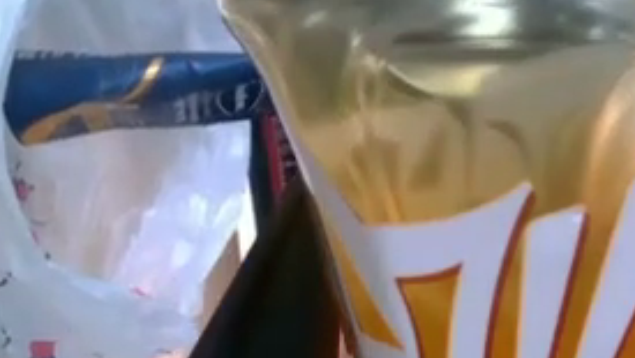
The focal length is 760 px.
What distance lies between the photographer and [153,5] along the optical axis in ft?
1.792

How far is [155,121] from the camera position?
0.531 m

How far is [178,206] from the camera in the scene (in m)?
0.614

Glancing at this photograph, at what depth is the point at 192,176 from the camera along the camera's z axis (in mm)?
624

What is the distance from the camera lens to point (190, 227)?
0.609 m

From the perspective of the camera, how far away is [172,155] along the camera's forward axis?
618 millimetres

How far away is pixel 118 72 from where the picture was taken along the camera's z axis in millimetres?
484

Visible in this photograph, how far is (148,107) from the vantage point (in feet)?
1.684
